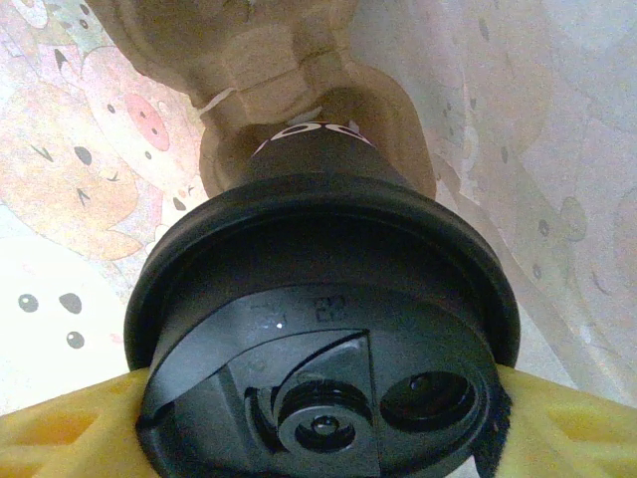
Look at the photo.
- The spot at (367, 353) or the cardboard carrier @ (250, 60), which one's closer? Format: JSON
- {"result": "spot at (367, 353)"}
